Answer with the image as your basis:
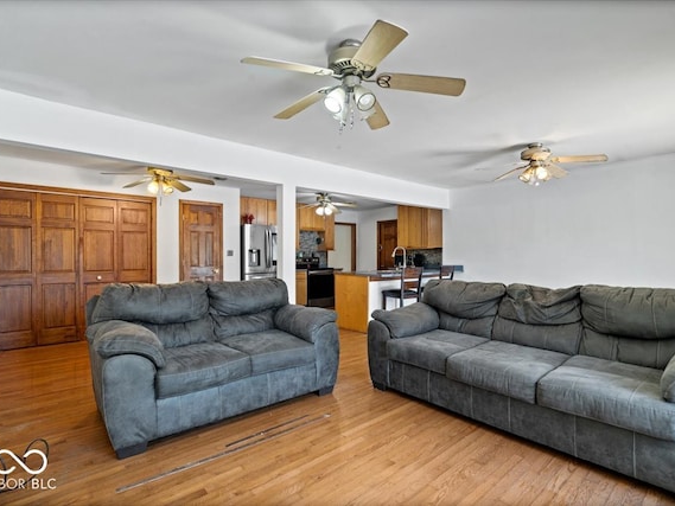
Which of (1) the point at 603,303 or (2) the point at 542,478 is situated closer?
(2) the point at 542,478

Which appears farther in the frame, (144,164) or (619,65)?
(144,164)

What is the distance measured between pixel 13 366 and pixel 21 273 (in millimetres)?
1311

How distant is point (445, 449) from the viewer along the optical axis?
2.25m

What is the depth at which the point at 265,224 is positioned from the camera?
6.85 metres

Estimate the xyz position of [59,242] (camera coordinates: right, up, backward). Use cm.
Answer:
(-362, 14, -484)

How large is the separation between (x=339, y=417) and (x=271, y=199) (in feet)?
16.6

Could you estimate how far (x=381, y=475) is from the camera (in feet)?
6.57

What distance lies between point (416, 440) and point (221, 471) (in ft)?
3.95

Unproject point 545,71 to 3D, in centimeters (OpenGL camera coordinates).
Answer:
(136, 119, -239)

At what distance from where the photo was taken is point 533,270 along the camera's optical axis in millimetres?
5778

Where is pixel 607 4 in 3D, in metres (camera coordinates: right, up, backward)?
(1.30, 1.20, -1.74)

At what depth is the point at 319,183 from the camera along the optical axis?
4730 mm

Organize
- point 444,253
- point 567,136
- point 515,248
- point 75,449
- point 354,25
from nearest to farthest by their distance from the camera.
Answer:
point 354,25, point 75,449, point 567,136, point 515,248, point 444,253

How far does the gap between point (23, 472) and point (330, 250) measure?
665cm

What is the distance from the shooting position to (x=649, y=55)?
2186 mm

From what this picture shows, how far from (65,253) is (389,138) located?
14.5ft

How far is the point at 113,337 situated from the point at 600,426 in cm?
281

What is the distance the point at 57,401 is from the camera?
2982 millimetres

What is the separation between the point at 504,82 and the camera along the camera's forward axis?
8.32ft

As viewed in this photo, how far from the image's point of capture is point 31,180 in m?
4.59

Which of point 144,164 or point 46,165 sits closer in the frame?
point 144,164

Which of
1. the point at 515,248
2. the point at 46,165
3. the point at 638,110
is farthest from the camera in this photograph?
the point at 515,248
